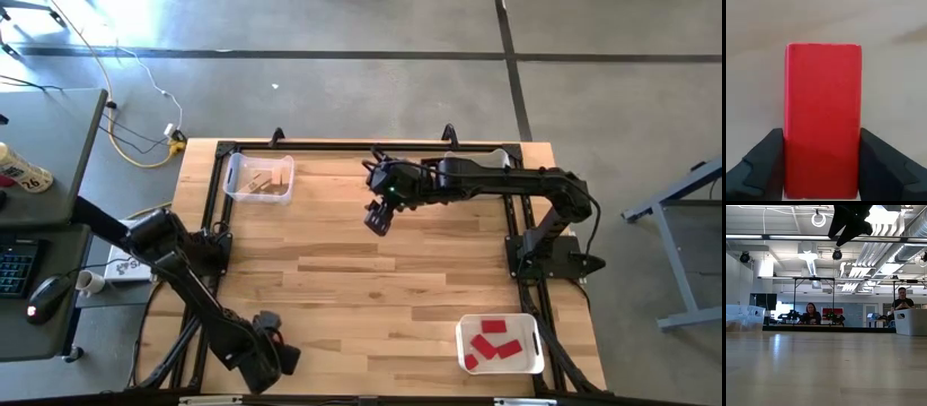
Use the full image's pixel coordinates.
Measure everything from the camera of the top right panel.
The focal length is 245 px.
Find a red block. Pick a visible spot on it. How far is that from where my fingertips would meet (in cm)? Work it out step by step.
Where the fingertips would meet: at (819, 142), depth: about 11.0 cm
Red block: at (822, 104), depth: about 9.3 cm
Ahead = object depth - fingertip depth = 9.3 - 11.0 = -1.7 cm
Right of the fingertips: about 0.0 cm
Down from the fingertips: about -1.7 cm
Straight-line distance = sqrt(ahead^2 + right^2 + down^2) = sqrt((-1.7)^2 + 0.0^2 + (-1.7)^2) = 2.4 cm
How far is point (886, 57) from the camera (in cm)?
11.9
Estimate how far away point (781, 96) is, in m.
0.118
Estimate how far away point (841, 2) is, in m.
0.107
